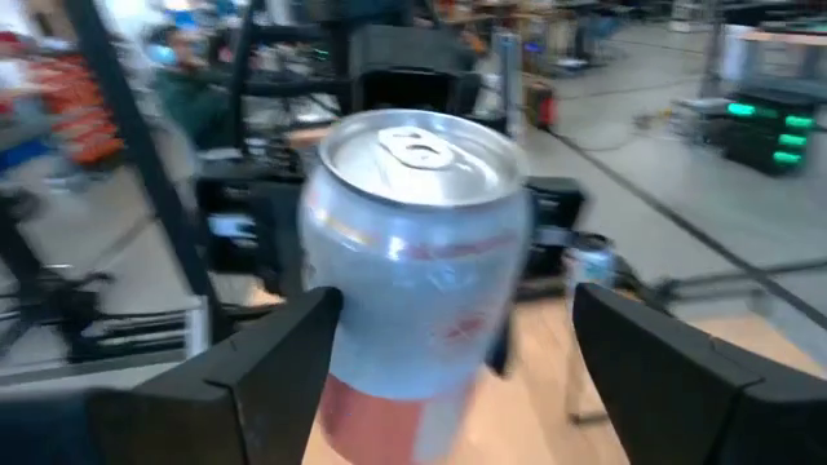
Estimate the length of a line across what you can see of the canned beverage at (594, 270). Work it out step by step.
Real span ≈ 6.0 cm
Endpoints: (569, 270), (614, 270)
Span in pixels = 614 - 569 = 45 px
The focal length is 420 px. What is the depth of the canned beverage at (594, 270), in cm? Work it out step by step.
Depth = focal length * real span / span in pixels = 420 * 6.0 / 45 = 56.0 cm
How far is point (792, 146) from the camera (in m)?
2.568
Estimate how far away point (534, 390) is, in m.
0.564
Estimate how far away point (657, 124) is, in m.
3.577
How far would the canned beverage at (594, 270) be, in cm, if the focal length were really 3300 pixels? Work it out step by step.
Depth = focal length * real span / span in pixels = 3300 * 6.0 / 45 = 440.0 cm
